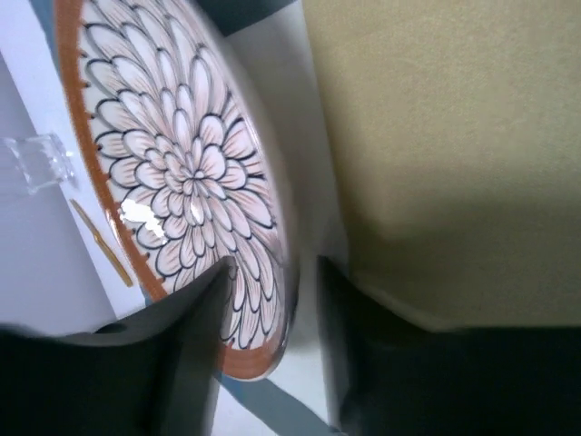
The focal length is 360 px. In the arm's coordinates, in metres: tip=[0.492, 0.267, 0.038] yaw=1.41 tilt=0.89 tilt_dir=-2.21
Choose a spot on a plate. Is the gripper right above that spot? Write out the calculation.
Plate: at (182, 163)
Where the gripper would land: (299, 250)
Gap right in the picture ≈ -0.085 m
Gap up in the picture ≈ 0.019 m
Picture right, in the arm's axes = (cos(yaw), sin(yaw)) = (cos(1.41), sin(1.41)) = (0.160, 0.987)
Picture up, in the arm's axes = (-sin(yaw), cos(yaw)) = (-0.987, 0.160)
Move = gap right × picture right + gap up × picture up = -0.085 × (0.160, 0.987) + 0.019 × (-0.987, 0.160) = (-0.032, -0.081) m
Target = tip + move = (0.492, 0.267) + (-0.032, -0.081) = (0.460, 0.186) m
Length of the move = √((-0.032)² + (-0.081)²) = 0.087 m
Lined up (within 0.02 m)? 0.087 ≥ 0.02, so no
